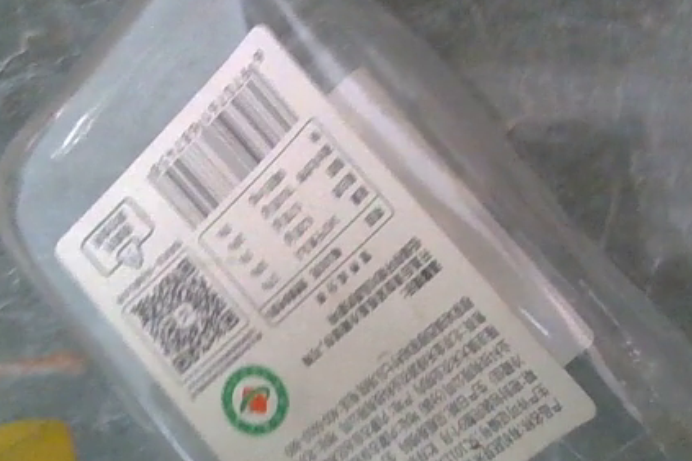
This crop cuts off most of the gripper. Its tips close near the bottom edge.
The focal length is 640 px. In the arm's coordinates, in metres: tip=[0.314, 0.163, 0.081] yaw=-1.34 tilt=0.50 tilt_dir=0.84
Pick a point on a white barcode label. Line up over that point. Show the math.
White barcode label: at (368, 388)
Going straight down, the gripper lands at: (417, 420)
Offset right in the picture: about -0.008 m
Offset up in the picture: about 0.005 m
Picture right, in the arm's axes = (cos(yaw), sin(yaw)) = (cos(-1.34), sin(-1.34)) = (0.229, -0.973)
Picture up, in the arm's axes = (-sin(yaw), cos(yaw)) = (0.973, 0.229)
Move = offset right * picture right + offset up * picture up = -0.008 * (0.229, -0.973) + 0.005 * (0.973, 0.229) = (0.003, 0.009) m
New position = tip + move = (0.314, 0.163) + (0.003, 0.009) = (0.317, 0.172) m
Distance to move = sqrt(0.003^2 + 0.009^2) = 0.009 m
Already lined up (within 0.02 m)? 0.009 < 0.02, so yes
